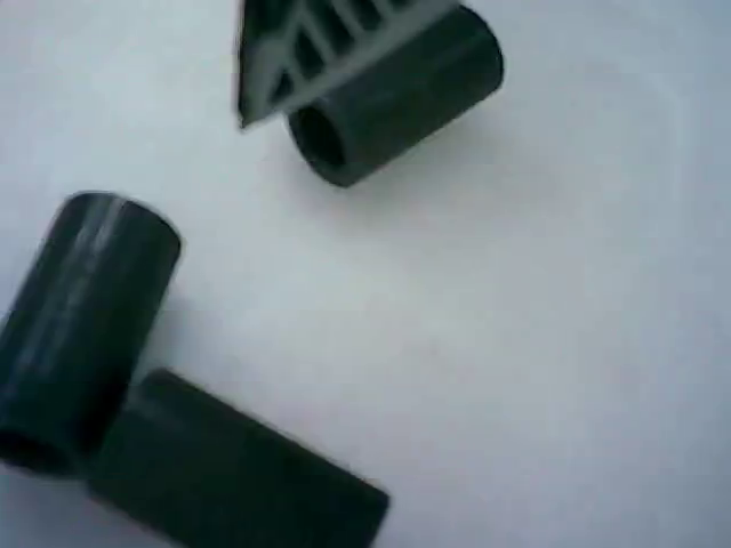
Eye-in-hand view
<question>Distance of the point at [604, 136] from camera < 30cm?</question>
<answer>Yes</answer>
